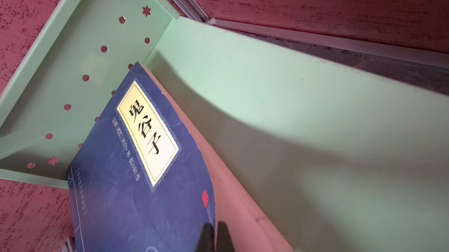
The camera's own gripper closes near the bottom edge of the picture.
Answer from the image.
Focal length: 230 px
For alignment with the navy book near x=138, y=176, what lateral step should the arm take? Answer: 5.0 cm to the left
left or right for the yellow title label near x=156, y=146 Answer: left
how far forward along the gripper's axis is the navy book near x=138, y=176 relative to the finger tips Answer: 5.7 cm
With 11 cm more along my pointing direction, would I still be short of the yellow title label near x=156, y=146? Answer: no
